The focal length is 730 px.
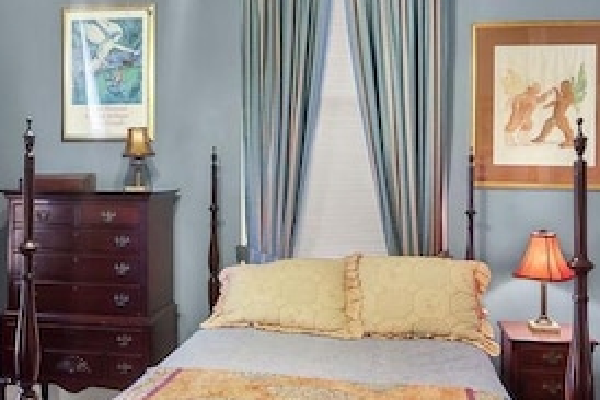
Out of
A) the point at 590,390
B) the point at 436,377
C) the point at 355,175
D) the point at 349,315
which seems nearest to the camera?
the point at 590,390

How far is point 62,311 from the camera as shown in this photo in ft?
12.2

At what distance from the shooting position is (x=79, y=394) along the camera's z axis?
13.6 feet

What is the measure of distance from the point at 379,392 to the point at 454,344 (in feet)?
2.75

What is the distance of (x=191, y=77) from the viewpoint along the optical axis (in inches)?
163

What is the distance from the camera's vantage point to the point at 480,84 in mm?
3950

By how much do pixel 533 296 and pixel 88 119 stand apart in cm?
266

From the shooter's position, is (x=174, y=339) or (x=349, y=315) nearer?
(x=349, y=315)

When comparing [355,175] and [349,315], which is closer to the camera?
[349,315]

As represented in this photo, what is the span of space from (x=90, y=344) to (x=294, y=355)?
1287mm

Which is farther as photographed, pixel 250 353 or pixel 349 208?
pixel 349 208

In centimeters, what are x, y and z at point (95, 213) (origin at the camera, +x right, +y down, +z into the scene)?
(-108, 7, 372)

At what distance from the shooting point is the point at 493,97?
12.9 ft

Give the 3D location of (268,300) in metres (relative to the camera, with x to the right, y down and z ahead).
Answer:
(-0.16, 0.48, 3.43)

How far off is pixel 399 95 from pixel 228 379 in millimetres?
1924

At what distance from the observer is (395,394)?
2.45 metres

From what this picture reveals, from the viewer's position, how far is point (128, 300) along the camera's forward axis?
3.70m

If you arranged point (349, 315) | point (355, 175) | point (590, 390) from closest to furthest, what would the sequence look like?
point (590, 390), point (349, 315), point (355, 175)

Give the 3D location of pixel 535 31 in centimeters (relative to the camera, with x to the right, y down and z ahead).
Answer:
(120, -87, 392)

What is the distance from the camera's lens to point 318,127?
13.2 feet

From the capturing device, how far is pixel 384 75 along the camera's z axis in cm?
389

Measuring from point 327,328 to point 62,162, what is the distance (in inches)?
76.9

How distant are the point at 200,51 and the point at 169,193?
836mm
